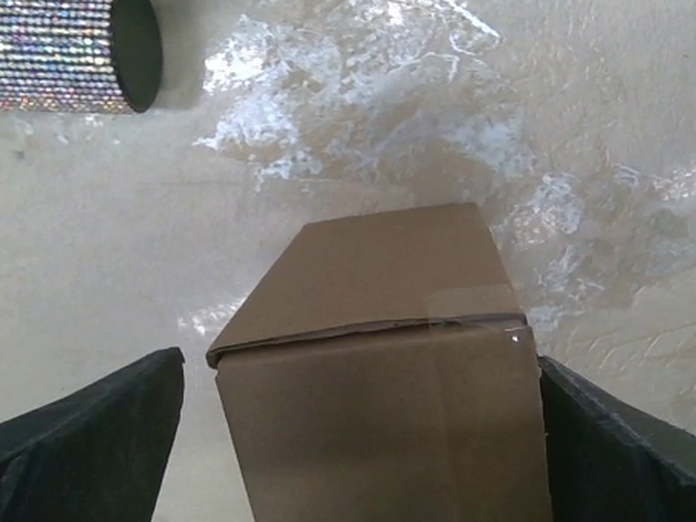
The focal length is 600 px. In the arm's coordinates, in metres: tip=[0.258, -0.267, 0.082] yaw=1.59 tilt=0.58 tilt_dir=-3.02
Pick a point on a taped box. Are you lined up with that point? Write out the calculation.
Taped box: pixel (378, 375)
Spot straight below the gripper: (353, 365)
Error right in the image ≈ 0.008 m
Error up in the image ≈ 0.015 m
Image right, in the arm's axes = (cos(yaw), sin(yaw)) = (cos(1.59), sin(1.59)) = (-0.019, 1.000)
Image up, in the arm's axes = (-sin(yaw), cos(yaw)) = (-1.000, -0.019)
Move = error right * image right + error up * image up = 0.008 * (-0.019, 1.000) + 0.015 * (-1.000, -0.019) = (-0.015, 0.008) m
Target = tip + move = (0.258, -0.267) + (-0.015, 0.008) = (0.243, -0.259) m
Distance to move = sqrt((-0.015)^2 + 0.008^2) = 0.017 m
Lined up (within 0.02 m)? 0.017 < 0.02, so yes
